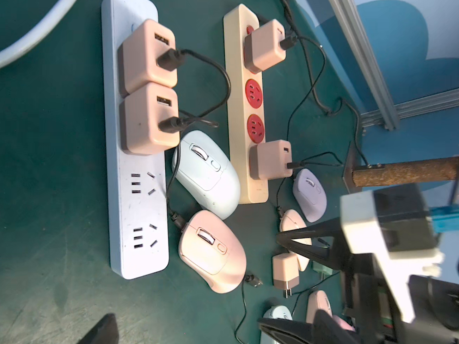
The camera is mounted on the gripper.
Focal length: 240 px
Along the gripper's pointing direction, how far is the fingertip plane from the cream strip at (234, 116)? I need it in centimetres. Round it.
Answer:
approx. 25 cm
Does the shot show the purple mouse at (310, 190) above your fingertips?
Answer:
yes
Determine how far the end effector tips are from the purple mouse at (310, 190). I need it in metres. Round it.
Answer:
approx. 0.37 m
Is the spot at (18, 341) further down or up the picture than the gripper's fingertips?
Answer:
down
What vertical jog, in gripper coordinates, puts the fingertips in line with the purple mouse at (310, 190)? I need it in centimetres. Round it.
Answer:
down 11 cm
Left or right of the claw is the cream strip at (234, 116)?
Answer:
right
